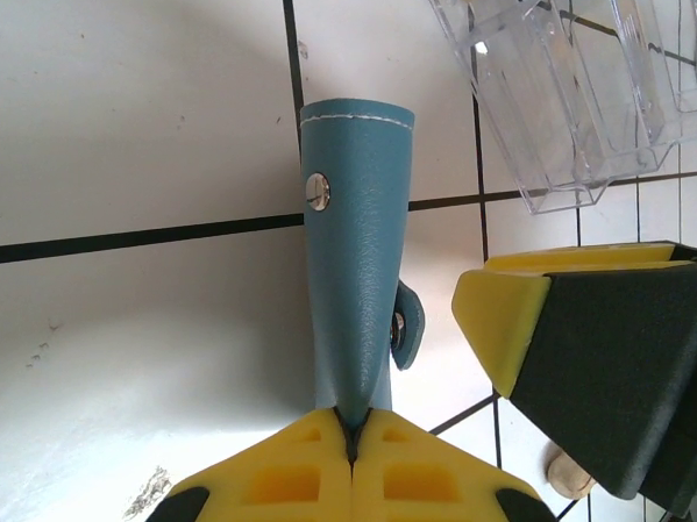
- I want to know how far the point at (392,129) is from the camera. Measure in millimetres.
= 80
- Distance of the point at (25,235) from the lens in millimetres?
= 107
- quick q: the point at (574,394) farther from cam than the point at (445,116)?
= No.
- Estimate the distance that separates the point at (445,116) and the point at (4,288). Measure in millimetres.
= 170
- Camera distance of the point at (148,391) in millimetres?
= 125
